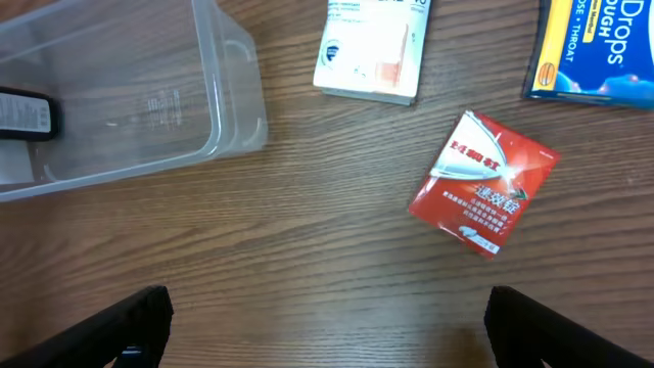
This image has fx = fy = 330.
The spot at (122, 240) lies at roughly 37 cm from the camera.
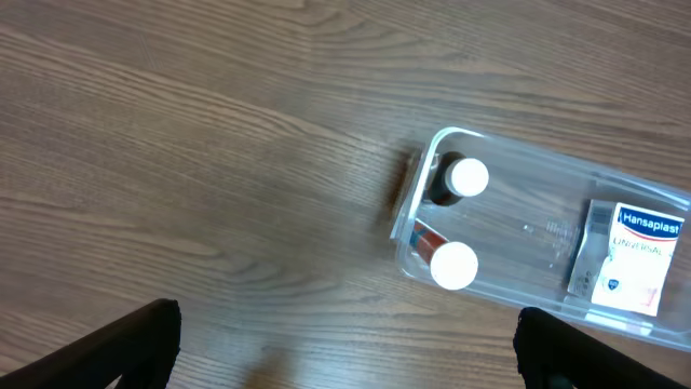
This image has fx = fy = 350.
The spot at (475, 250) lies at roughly 39 cm from the camera.
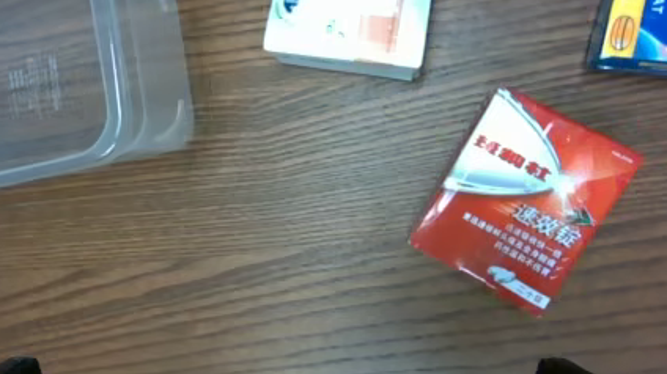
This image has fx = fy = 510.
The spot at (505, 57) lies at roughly 27 cm from the camera.
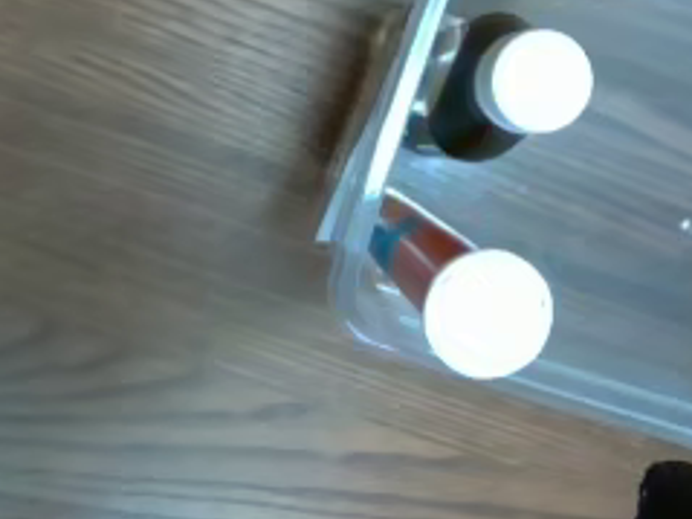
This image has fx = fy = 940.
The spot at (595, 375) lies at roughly 42 cm from the camera.
